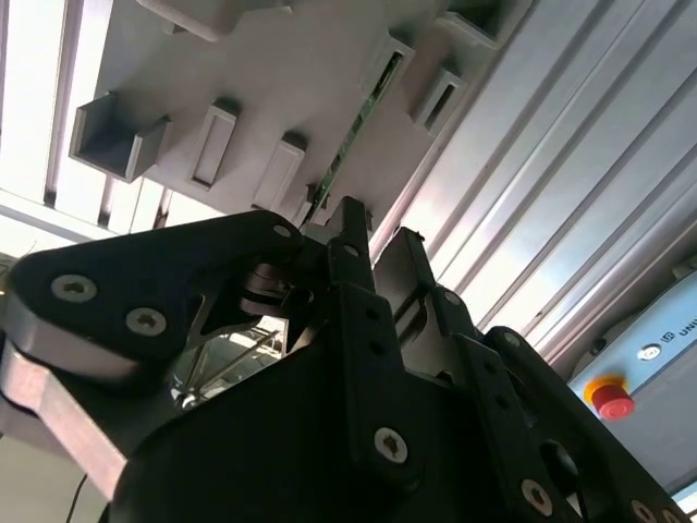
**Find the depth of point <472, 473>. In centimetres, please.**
It's about 7.4 centimetres away.

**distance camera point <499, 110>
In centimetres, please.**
Roughly 28.0 centimetres.

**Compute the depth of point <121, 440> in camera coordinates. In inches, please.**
Maybe 2.5 inches.

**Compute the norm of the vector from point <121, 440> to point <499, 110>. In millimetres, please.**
Around 282 millimetres, point to point.

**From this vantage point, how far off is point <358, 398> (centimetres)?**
The camera is 7.1 centimetres from point <358, 398>.

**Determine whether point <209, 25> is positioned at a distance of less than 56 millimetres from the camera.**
nope

